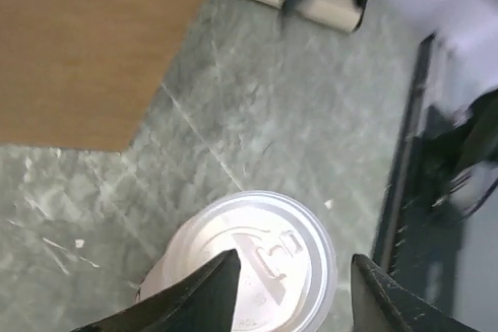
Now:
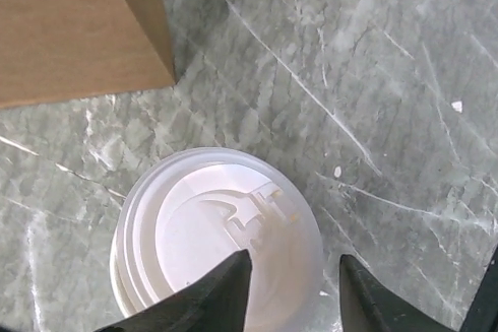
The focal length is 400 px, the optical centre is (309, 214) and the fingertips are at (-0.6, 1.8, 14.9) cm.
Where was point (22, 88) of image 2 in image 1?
out of view
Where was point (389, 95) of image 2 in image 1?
[287, 190]
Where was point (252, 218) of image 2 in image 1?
[274, 248]
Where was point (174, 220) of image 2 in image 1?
[211, 246]
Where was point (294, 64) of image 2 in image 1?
[222, 155]
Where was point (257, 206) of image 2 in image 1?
[278, 240]
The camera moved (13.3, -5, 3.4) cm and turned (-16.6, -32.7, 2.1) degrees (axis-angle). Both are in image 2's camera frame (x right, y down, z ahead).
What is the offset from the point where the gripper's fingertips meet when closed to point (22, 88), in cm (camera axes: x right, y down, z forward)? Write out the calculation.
Same point in image 1: out of view, so can't triangulate
Depth by eye ~ 25.6 cm
Right of the camera ~ -18.7 cm
Down from the camera ~ -8.2 cm
From the fingertips = (right, down, depth) - fingertips = (-18.7, -8.2, 25.6) - (-0.6, 1.8, 14.9) = (-18.1, -10.0, 10.7) cm
Is that point where the fingertips would close? no
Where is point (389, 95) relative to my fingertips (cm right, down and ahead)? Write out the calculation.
Same point in image 1: (287, 190)
Lens distortion: small
With the camera's turn undone = (287, 190) rotated by (16.6, 32.7, -2.1) degrees = (541, 47)
Disparity in x = 541 - 389 = 152 px
Pixels from centre = 541 - 309 = 232 px
Depth = (focal length * move right - pixels from centre * move ahead) / disparity = (400 * 13.3 - 232 * 3.4) / 152 = (5320 - 788.8) / 152 = 4531.2 / 152 = 29.8 cm
Right of the camera = (x - centre x) * depth / focal length = (389 - 309) * 29.8 / 400 = 6.0 cm
Down from the camera = (y - centre y) * depth / focal length = (95 - 214) * 29.8 / 400 = -8.9 cm
From the fingertips = (right, down, depth) - fingertips = (6.0, -8.9, 29.8) - (-0.6, 1.8, 14.9) = (6.6, -10.7, 14.9) cm
Is that point where the fingertips would close? no
